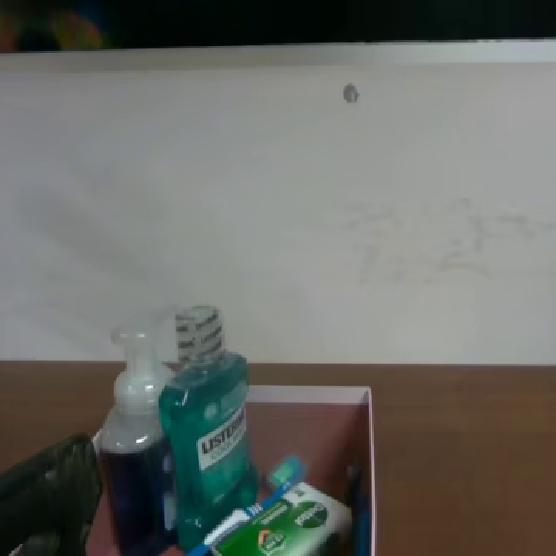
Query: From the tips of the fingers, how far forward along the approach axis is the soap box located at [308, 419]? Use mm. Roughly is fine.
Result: roughly 258 mm
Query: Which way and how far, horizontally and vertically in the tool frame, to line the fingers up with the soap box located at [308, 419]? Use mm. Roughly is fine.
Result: left by 28 mm, down by 210 mm
